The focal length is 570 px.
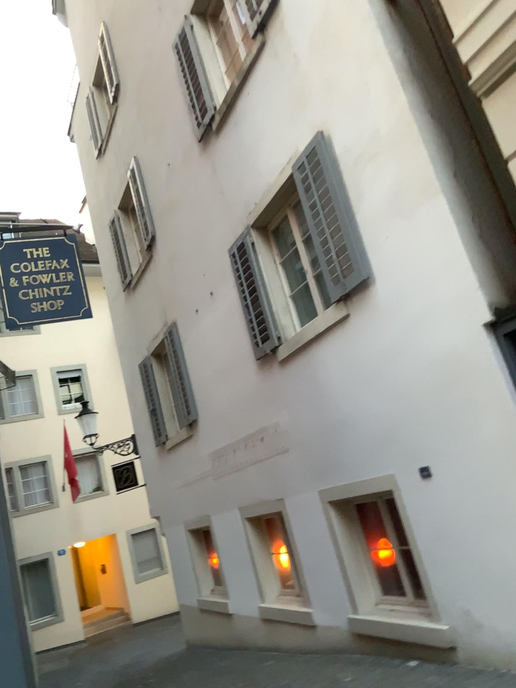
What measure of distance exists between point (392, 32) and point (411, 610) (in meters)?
4.61

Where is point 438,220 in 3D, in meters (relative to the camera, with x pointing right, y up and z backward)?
(1.25, 0.80, -3.93)

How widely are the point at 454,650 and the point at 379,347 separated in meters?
2.32

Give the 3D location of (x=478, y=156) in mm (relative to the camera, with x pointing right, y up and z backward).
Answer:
(1594, 1300, -4094)

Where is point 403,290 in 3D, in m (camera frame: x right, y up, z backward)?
(1.10, 0.35, -4.30)

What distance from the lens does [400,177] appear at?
420 cm

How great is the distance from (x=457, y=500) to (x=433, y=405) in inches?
26.8

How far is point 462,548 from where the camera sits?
4.05m

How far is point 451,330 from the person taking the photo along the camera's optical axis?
3936mm

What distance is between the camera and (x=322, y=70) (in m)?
4.81

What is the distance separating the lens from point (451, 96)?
4.33 meters

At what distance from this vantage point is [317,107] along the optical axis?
16.1 feet

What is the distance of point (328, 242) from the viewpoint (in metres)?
4.95

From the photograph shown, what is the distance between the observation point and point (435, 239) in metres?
3.97

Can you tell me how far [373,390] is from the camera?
470 centimetres

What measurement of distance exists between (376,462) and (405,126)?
266cm
